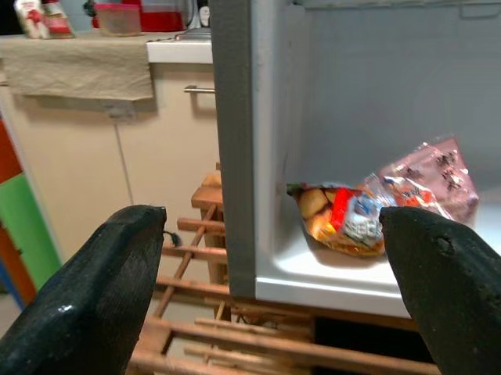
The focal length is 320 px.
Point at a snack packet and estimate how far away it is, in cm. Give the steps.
Position in the image: (340, 214)
Endpoints: (339, 184), (347, 253)
Apparent size = √((347 - 339)² + (253 - 184)²) = 69 px
Physical size ≈ 5.2 cm
Depth = focal length · physical size / apparent size = 320 · 5.2 / 69 = 24.1 cm
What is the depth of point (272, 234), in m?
0.234
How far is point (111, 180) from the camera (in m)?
0.816
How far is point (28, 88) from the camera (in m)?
0.711
